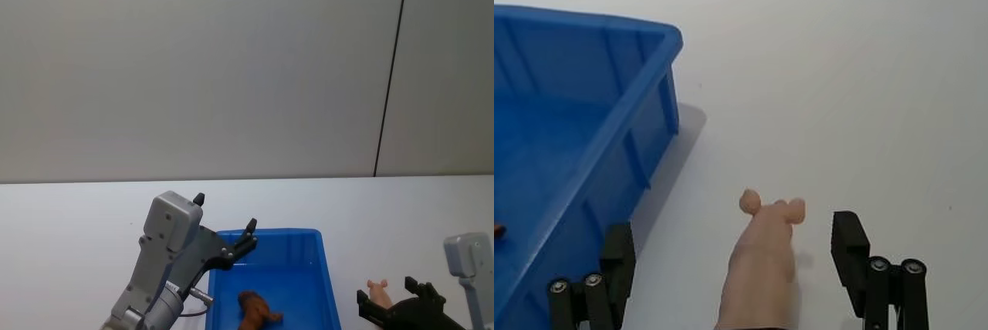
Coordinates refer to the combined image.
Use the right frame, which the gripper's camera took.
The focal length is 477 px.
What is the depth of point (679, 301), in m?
0.236
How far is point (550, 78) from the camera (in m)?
0.338
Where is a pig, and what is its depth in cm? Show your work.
Location: (763, 270)
Edges: (730, 259), (795, 270)
Size in the image = sqrt((795 - 730)^2 + (270 - 259)^2) = 66 px
Actual size: about 2.8 cm
Depth = focal length * actual size / size in the image = 477 * 2.8 / 66 = 20.2 cm
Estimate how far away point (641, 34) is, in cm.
28.7
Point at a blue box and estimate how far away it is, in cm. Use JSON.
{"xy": [565, 18], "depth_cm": 30.2}
